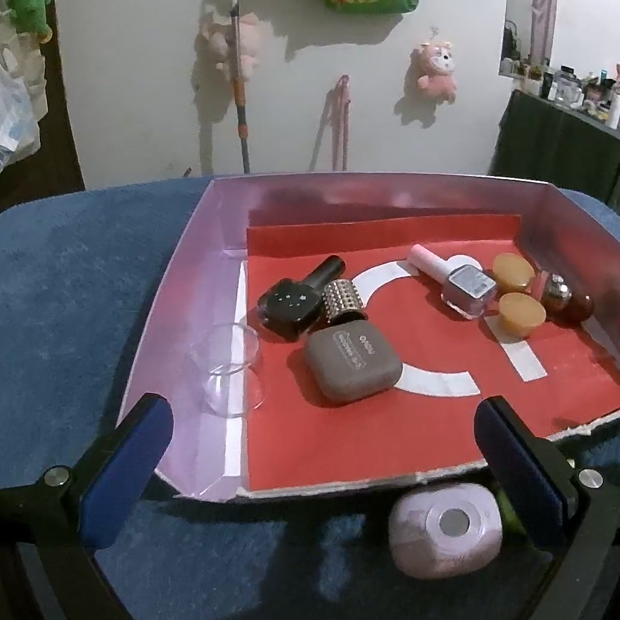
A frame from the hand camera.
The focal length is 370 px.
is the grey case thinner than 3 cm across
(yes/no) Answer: No.
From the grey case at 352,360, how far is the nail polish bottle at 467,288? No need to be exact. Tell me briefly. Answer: About 11 cm.
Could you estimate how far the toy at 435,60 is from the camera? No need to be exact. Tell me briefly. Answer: Around 111 cm.
